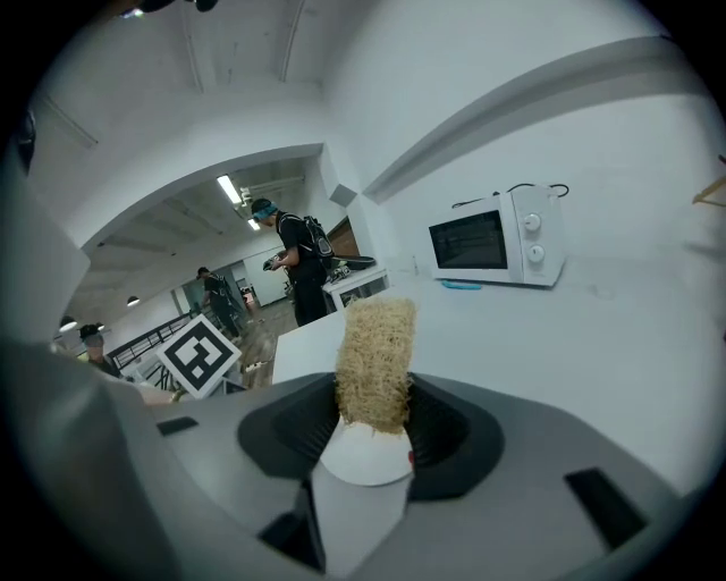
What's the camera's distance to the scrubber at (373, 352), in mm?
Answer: Roughly 94 mm from the viewpoint.
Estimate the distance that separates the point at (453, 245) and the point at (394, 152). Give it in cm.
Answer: It's about 89.8 cm.
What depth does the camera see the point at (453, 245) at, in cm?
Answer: Close to 52.6 cm.
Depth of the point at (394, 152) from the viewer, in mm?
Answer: It's roughly 963 mm from the lens.
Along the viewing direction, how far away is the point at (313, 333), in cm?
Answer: It's about 54.2 cm away.
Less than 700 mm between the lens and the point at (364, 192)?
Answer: no
